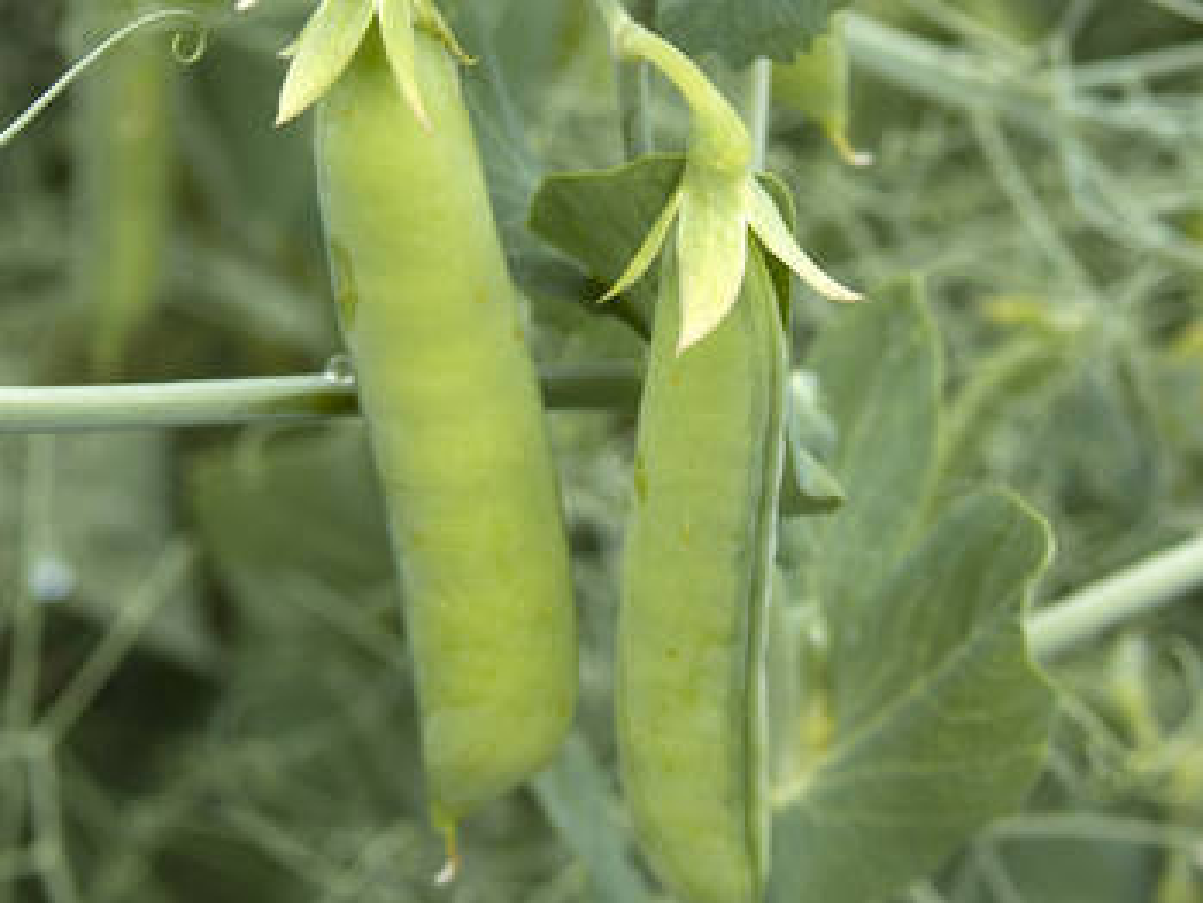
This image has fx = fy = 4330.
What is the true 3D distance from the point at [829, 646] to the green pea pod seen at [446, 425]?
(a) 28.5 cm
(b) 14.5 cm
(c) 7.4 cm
c

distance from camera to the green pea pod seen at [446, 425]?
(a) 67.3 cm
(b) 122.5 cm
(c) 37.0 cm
c

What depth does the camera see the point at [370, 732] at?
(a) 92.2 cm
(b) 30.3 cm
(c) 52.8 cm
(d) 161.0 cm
c

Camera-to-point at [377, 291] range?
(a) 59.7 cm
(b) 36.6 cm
b

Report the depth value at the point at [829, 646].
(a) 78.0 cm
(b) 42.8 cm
b

